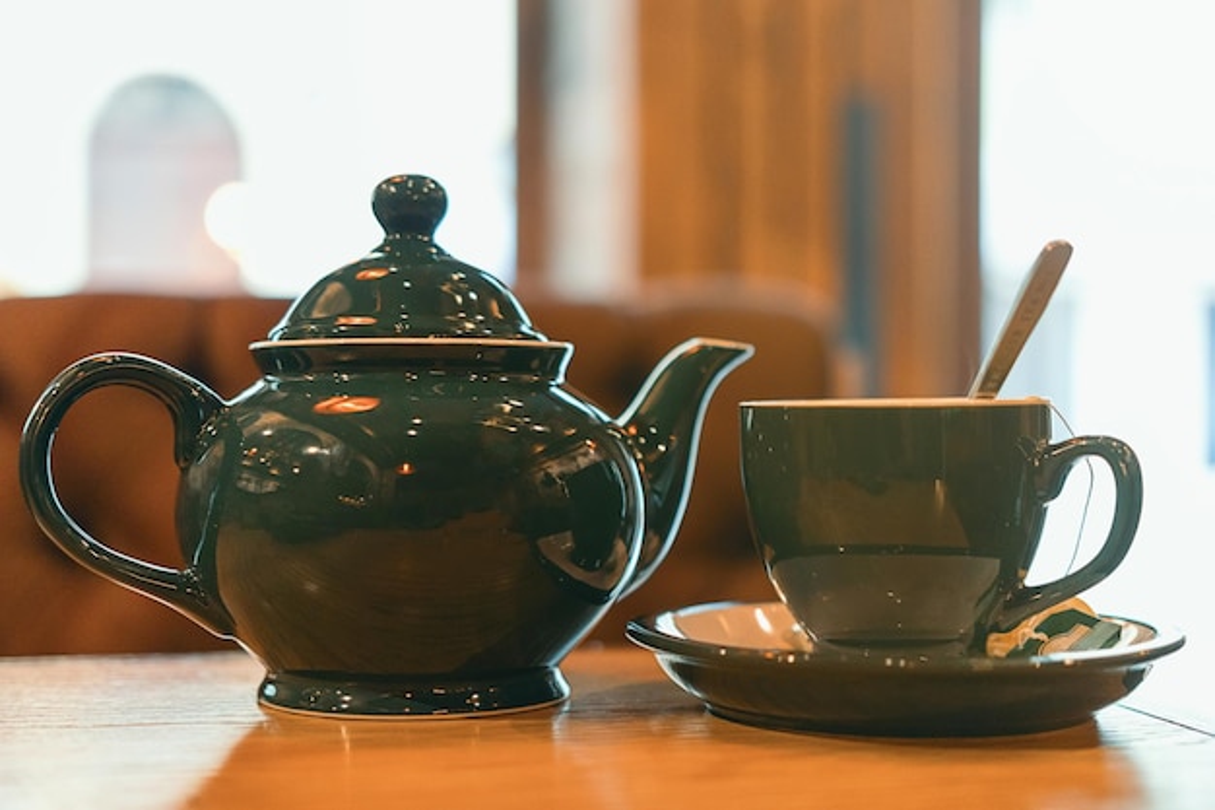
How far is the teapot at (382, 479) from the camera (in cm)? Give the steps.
Edges: (27, 413), (568, 695)
Actual size across the line of sight ~ 21.6 cm
Size in the image = sqrt((568 - 27)**2 + (695 - 413)**2) = 610 px
Focal length ~ 1540 px
Distance from the camera = focal length * actual size / size in the image = 1540 * 21.6 / 610 = 54.5 cm
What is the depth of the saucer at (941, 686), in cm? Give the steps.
Edges: (626, 631), (1176, 652)
Actual size across the line of sight ~ 18.1 cm
Size in the image = sqrt((1176 - 626)**2 + (652 - 631)**2) = 550 px
Distance from the camera = focal length * actual size / size in the image = 1540 * 18.1 / 550 = 50.7 cm
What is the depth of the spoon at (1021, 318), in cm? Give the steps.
Edges: (1062, 239), (983, 398)
Actual size across the line of sight ~ 6.8 cm
Size in the image = sqrt((1062 - 983)**2 + (398 - 239)**2) = 178 px
Distance from the camera = focal length * actual size / size in the image = 1540 * 6.8 / 178 = 58.8 cm
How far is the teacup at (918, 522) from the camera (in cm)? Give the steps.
Edges: (748, 517), (1142, 512)
Actual size across the line of sight ~ 13.7 cm
Size in the image = sqrt((1142 - 748)**2 + (517 - 512)**2) = 394 px
Distance from the camera = focal length * actual size / size in the image = 1540 * 13.7 / 394 = 53.5 cm
